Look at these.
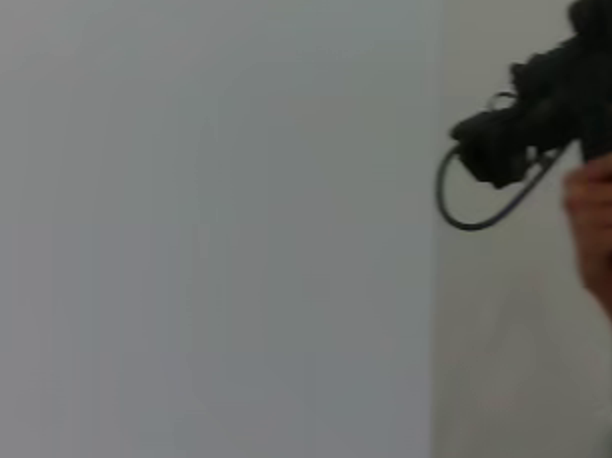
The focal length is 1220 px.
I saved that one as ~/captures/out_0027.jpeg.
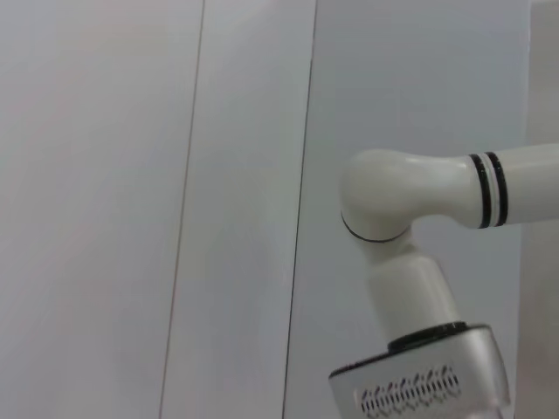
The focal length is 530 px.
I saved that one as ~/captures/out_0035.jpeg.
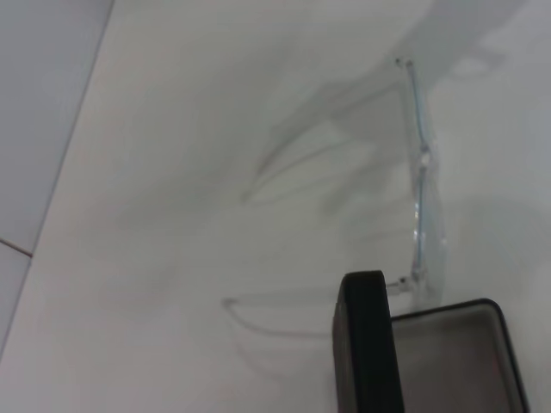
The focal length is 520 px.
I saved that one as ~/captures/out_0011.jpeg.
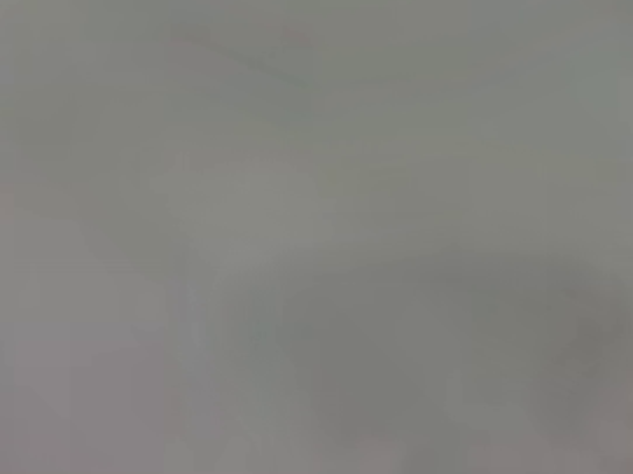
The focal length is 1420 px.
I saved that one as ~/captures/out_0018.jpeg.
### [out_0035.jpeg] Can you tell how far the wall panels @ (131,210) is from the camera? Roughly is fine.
It's roughly 59 centimeters from the lens.

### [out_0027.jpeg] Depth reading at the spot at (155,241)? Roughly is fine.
Estimated at 76 centimeters.

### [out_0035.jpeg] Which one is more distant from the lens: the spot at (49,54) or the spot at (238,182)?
The spot at (238,182), I'd say.

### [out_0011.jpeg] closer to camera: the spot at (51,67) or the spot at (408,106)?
Going with the spot at (408,106).

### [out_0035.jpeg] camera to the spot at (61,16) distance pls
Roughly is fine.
49 centimeters or so.

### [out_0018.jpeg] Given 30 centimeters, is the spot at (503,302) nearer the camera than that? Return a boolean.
false

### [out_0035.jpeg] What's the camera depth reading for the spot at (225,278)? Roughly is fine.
77 centimeters, roughly.

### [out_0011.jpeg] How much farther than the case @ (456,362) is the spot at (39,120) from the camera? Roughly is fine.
24 centimeters.

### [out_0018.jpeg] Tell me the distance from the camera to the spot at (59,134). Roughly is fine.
Approximately 41 centimeters.

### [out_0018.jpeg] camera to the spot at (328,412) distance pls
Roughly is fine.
Roughly 36 centimeters.

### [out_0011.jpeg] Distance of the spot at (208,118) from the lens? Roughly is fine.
Its depth is about 45 centimeters.

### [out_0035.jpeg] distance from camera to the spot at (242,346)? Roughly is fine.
Close to 82 centimeters.

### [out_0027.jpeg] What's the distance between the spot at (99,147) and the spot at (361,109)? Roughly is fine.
roughly 17 centimeters

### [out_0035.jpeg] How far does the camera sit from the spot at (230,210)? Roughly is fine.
The camera is 77 centimeters from the spot at (230,210).

